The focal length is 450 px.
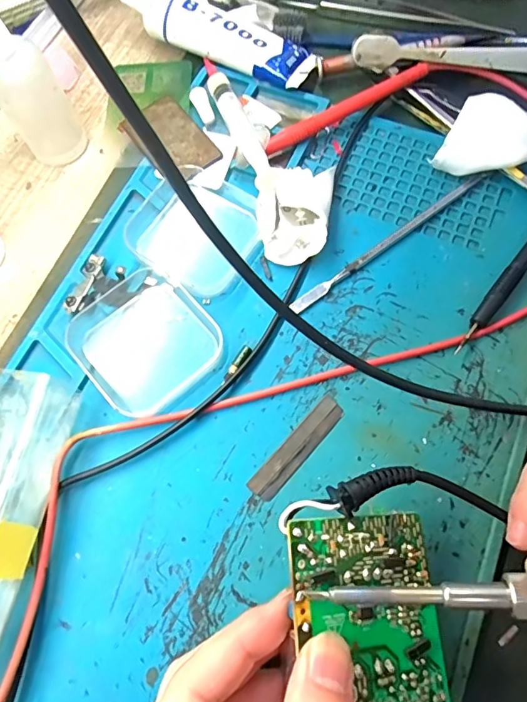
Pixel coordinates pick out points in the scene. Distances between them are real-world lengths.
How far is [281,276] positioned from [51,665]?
0.206 meters

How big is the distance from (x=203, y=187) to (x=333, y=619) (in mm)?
221

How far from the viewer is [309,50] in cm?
30.6

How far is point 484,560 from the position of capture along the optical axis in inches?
7.73

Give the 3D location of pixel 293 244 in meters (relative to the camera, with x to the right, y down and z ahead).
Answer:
(0.016, -0.057, 0.244)

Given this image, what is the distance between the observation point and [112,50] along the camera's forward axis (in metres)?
0.320

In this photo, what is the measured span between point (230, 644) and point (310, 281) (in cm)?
16.9

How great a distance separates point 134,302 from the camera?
0.244 meters

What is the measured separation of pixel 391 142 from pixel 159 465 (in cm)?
22.9

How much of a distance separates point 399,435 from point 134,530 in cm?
13.1

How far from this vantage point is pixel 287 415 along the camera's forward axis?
0.731 ft

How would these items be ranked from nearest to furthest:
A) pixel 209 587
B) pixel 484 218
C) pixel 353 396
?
pixel 209 587 < pixel 353 396 < pixel 484 218

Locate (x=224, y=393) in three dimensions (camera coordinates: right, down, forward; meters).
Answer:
(-0.020, 0.021, 0.228)

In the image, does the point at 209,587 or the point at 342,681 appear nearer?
the point at 342,681

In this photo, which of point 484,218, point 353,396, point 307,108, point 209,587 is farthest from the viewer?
point 307,108

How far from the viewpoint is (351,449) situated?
216 mm

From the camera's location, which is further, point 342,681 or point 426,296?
point 426,296

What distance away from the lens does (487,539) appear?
0.199 metres

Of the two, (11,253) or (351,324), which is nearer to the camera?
(351,324)

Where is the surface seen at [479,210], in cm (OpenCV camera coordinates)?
(12.2, -7.9, 25.7)

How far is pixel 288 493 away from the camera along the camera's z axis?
0.210 metres

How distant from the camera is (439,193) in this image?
0.262m

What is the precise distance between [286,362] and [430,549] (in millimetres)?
107
